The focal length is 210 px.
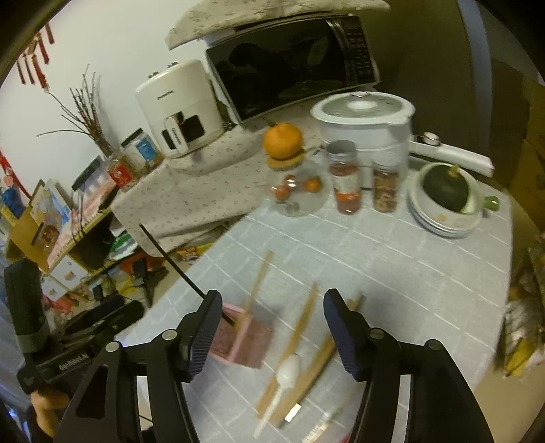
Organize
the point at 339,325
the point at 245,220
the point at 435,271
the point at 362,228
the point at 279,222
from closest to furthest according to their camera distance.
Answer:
the point at 339,325 < the point at 435,271 < the point at 362,228 < the point at 279,222 < the point at 245,220

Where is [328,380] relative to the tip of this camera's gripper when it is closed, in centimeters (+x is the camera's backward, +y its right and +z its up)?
(-12.0, 7.9, -16.8)

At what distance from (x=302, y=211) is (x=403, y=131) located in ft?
0.944

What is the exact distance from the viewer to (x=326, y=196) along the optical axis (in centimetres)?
47.7

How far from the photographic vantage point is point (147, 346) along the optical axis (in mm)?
68

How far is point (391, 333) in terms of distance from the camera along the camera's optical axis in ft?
0.846

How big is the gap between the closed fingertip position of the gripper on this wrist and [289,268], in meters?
0.267

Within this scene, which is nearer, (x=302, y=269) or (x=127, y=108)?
(x=302, y=269)

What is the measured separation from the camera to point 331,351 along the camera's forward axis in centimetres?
27.2

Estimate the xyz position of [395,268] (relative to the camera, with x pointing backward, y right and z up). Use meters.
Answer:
(-0.318, 0.210, -0.049)

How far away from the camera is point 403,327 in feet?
0.837

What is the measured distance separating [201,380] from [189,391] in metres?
0.039

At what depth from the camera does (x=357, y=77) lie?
44.2 centimetres

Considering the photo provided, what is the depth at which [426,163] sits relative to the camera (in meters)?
0.428

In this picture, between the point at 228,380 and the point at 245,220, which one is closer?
the point at 228,380

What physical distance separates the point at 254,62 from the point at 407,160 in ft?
1.430

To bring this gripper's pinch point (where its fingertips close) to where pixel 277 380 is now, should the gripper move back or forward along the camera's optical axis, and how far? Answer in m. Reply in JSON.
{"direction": "forward", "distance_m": 0.136}

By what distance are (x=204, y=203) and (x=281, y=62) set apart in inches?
20.12

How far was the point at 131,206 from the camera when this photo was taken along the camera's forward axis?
0.634m

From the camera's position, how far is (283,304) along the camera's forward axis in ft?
1.156

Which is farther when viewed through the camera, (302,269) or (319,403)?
(302,269)

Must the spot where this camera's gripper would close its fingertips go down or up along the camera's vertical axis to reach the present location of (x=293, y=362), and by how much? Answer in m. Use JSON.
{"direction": "down", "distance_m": 0.149}

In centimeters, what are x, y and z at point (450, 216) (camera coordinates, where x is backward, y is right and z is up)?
(-26.3, 30.0, 3.9)

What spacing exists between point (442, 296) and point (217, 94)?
0.744 meters

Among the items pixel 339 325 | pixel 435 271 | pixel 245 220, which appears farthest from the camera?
pixel 245 220

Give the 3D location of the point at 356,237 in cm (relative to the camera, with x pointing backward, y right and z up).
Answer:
(-38.4, 15.9, 0.4)

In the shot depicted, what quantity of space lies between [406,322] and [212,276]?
1.275ft
